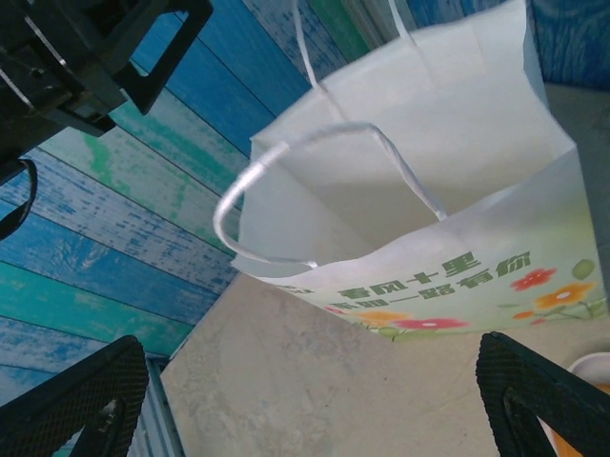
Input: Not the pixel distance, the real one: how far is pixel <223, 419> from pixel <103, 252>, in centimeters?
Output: 30.8
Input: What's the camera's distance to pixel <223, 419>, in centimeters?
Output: 53.2
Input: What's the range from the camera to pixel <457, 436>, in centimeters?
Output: 35.4
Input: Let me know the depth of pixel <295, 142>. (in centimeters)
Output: 30.6
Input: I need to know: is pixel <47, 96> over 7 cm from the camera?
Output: Yes.
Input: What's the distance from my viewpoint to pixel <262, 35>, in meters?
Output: 0.556
